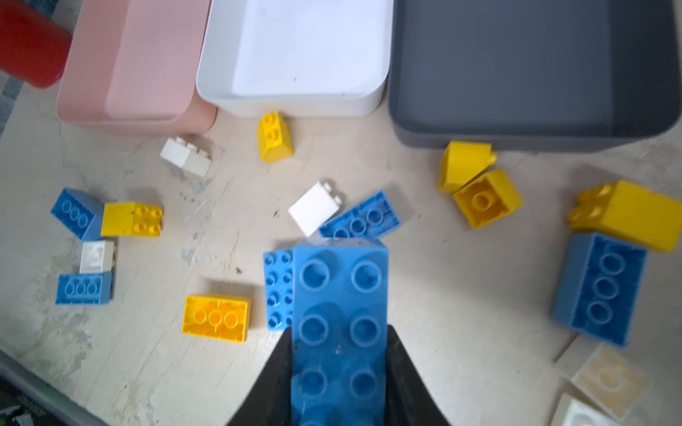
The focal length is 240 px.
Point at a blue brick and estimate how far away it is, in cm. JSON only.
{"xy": [605, 263], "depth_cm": 16.7}
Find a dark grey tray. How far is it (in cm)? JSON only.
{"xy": [519, 74], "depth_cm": 20.8}
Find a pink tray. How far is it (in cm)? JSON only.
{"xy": [126, 91], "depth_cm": 30.9}
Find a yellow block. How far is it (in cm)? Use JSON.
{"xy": [216, 314], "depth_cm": 21.6}
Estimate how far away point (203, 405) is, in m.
0.227
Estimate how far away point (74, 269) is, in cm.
28.4
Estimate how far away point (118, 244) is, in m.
0.276
